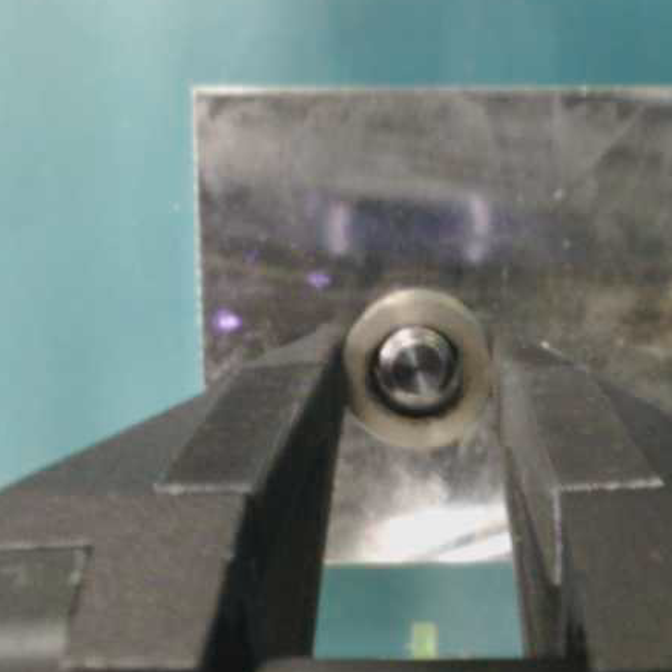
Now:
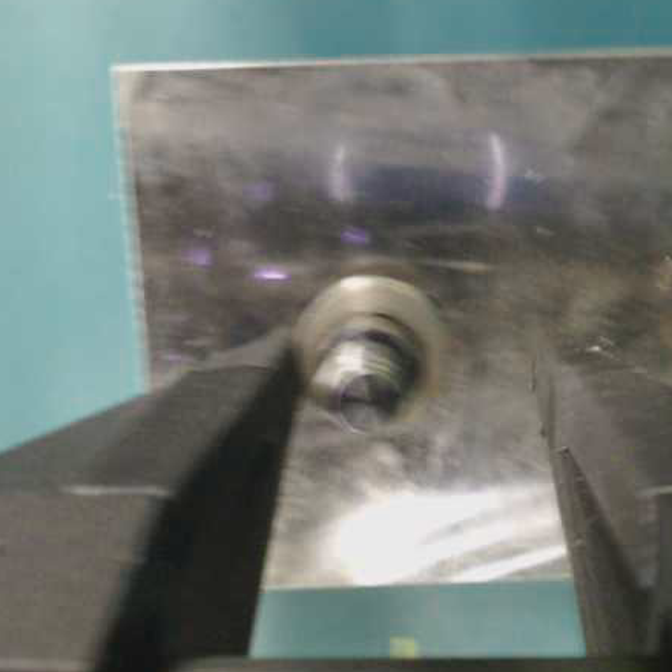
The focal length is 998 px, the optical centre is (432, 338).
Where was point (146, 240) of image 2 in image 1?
[212, 243]
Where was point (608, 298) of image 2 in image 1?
[625, 306]
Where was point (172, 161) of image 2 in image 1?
[240, 174]
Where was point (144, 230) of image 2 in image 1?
[213, 235]
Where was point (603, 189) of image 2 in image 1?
[622, 209]
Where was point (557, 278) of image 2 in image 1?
[580, 287]
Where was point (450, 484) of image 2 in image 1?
[479, 472]
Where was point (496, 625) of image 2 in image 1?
[514, 613]
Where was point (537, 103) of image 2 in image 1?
[565, 131]
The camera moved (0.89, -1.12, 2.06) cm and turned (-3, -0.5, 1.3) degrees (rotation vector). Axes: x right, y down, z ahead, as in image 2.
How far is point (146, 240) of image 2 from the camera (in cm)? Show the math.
Same point in image 1: (212, 243)
Lens distortion: small
With the camera's turn undone = (212, 243) rotated by (3, 0.5, -1.3) degrees = (217, 195)
Parallax in x = 217 - 146 = 71 px
Pixels from centre = 217 - 432 = -215 px
Depth = (focal length * move right - pixels from centre * move ahead) / parallax = (998 * 0.89 - (-215) * 2.06) / 71 = (888.22 - (-442.9)) / 71 = 1331.12 / 71 = 18.7 cm
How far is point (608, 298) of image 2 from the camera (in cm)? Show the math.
Same point in image 1: (625, 306)
Lens distortion: small
With the camera's turn undone = (625, 306) rotated by (3, 0.5, -1.3) degrees = (633, 249)
Parallax in y = 249 - 298 = -49 px
Pixels from centre = 249 - 338 = -89 px
Depth = (focal length * move down - pixels from centre * move ahead) / parallax = (998 * (-1.12) - (-89) * 2.06) / (-49) = (-1117.76 - (-183.34)) / (-49) = -934.42 / (-49) = 19.1 cm
